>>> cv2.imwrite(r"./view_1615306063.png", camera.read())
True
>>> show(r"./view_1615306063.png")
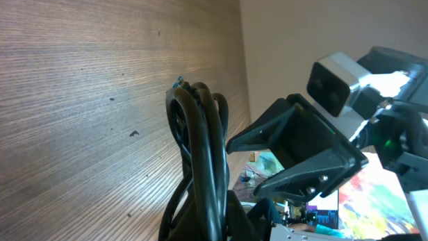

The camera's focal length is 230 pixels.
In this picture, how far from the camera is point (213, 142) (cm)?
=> 7.5 cm
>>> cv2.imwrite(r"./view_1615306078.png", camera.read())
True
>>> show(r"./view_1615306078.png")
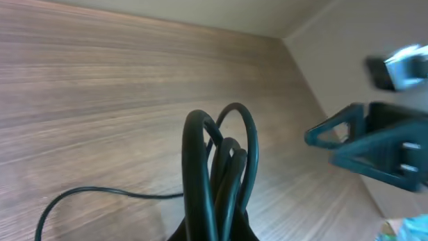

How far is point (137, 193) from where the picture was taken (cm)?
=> 34.6 cm
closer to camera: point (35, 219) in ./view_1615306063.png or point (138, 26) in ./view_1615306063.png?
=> point (35, 219) in ./view_1615306063.png
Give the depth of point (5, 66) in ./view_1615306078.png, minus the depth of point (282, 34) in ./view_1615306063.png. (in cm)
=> -51.3 cm
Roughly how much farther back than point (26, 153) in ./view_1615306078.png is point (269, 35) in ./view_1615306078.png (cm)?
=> 58.3 cm
